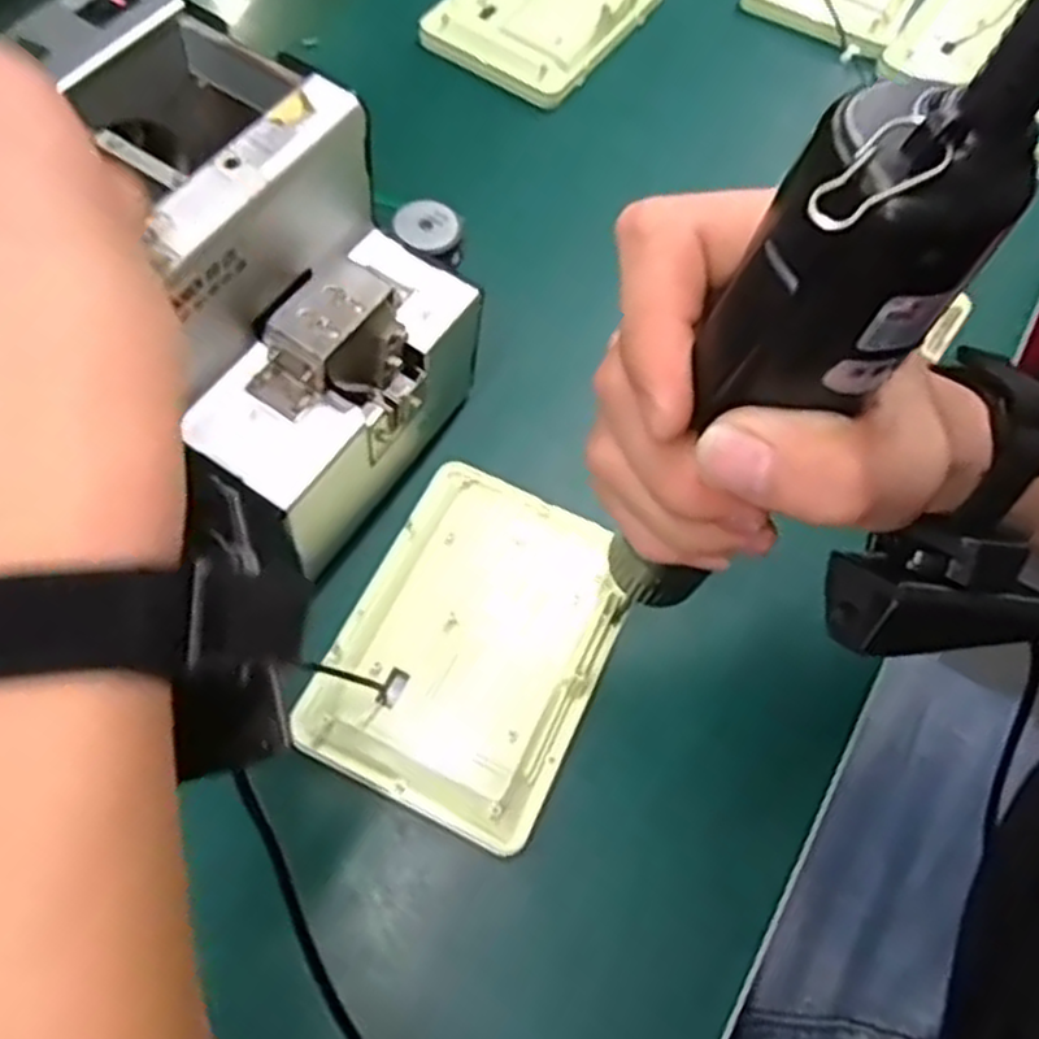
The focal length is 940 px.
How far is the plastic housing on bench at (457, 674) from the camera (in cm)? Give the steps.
Endpoints: (557, 505), (398, 804)
Actual size: about 13.4 cm
Size in the image = sqrt((557 - 398)^2 + (804 - 505)^2) = 339 px
Distance from the camera = focal length * actual size / size in the image = 940 * 13.4 / 339 = 37.2 cm
